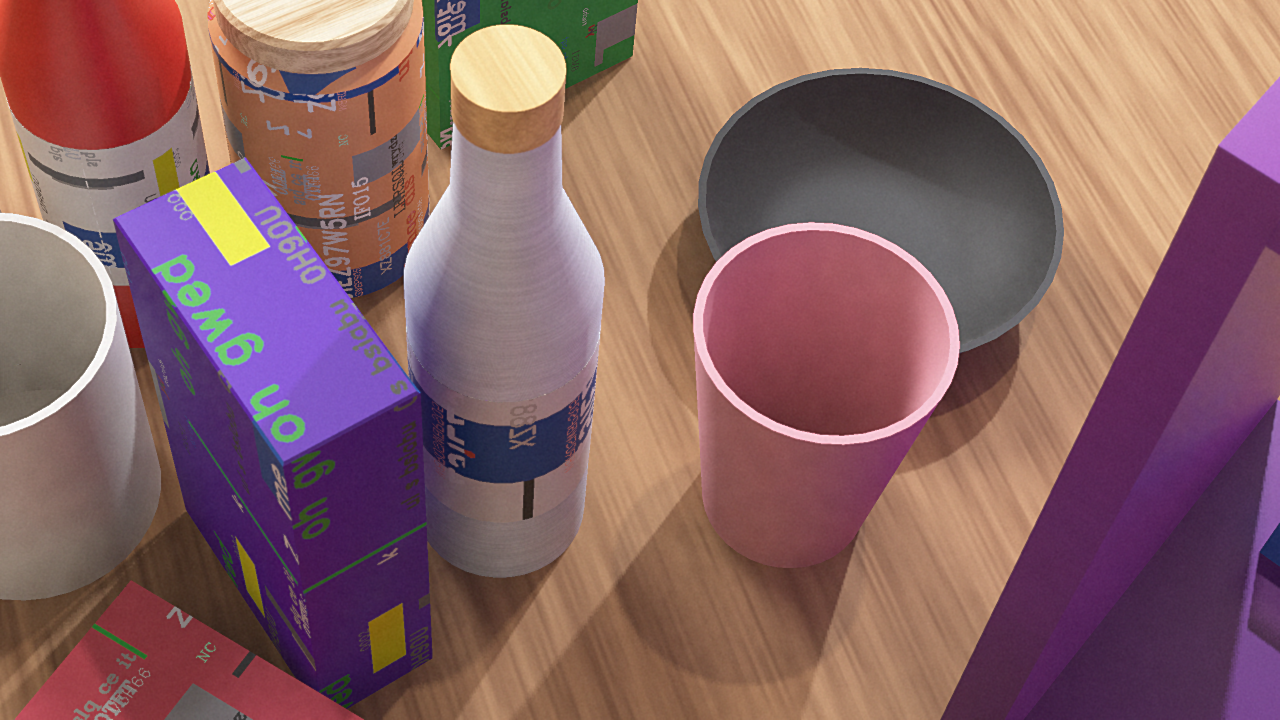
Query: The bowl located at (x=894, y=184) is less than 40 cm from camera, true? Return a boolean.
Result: False
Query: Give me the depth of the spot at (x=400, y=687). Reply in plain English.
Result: Roughly 66.9 cm.
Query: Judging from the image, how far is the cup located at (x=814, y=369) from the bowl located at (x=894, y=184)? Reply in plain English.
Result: Just about 12.5 cm.
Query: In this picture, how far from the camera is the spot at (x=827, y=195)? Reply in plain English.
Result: Roughly 79.2 cm.
